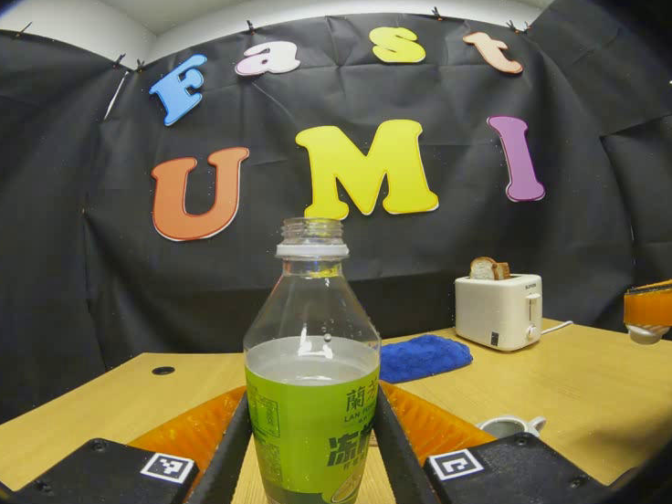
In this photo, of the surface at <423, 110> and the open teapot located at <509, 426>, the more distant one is the surface at <423, 110>.
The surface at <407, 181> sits 66.0cm from the camera.
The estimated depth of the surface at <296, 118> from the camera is 69.5cm.
